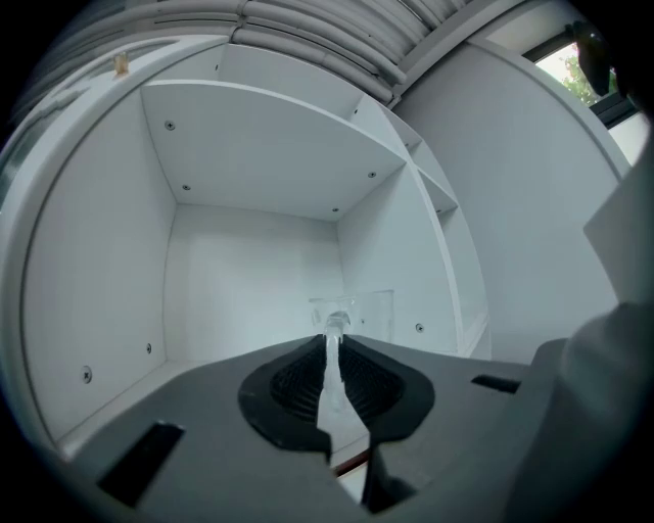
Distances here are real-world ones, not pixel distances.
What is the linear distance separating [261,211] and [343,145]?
0.748 ft

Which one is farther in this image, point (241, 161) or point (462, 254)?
point (462, 254)

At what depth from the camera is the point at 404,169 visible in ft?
0.77

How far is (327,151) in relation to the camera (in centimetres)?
20.6

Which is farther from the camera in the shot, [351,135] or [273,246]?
[273,246]

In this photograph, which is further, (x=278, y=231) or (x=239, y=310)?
(x=278, y=231)

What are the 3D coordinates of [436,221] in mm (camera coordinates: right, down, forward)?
(169, -61, 208)

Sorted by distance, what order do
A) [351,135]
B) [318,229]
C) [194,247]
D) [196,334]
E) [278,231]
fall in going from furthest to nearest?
1. [318,229]
2. [278,231]
3. [194,247]
4. [196,334]
5. [351,135]

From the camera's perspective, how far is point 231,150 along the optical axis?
0.570 ft

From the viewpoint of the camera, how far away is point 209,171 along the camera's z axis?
19.6 cm

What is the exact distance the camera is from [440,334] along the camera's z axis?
0.18m

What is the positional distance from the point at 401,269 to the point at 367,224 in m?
0.12

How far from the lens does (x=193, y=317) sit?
0.22m

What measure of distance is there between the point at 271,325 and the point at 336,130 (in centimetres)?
34.8

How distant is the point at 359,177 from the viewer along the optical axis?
26.5 centimetres

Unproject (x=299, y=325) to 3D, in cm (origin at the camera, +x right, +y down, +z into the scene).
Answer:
(-6.0, 13.8, 30.9)

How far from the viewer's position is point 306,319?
0.32 metres

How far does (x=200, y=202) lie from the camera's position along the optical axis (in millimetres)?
258

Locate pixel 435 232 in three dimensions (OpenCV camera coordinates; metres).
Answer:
(0.154, -0.040, 0.194)

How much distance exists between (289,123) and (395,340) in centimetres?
36.7

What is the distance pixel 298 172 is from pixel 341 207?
14.6 cm

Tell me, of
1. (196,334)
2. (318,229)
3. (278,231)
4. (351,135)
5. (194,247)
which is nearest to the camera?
(351,135)

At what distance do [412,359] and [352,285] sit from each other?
11.47 inches
